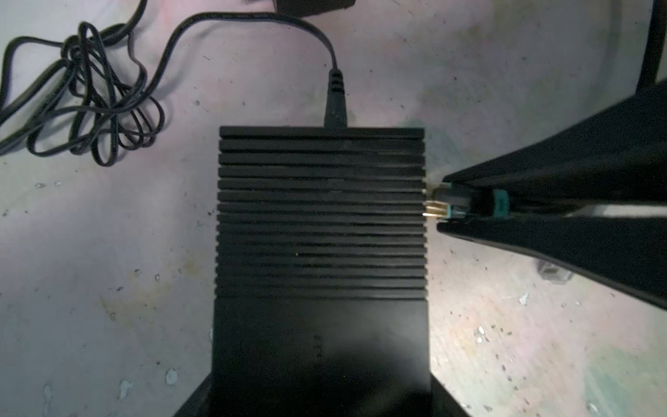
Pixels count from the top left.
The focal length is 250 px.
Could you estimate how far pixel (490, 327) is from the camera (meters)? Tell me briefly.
Pixel (490, 327) lies at roughly 0.140 meters from the camera.

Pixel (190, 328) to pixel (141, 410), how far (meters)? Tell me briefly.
Measured point to point, pixel (190, 328) and pixel (141, 410) are 0.044 meters apart.

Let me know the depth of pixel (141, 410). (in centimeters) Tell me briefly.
Along the camera's viewing axis, pixel (141, 410) is 11.3 centimeters out.

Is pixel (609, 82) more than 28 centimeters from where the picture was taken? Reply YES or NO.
NO

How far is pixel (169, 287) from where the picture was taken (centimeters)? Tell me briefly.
The camera sees pixel (169, 287) at a depth of 12.5 centimeters.

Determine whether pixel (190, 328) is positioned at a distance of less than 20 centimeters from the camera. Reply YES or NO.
YES

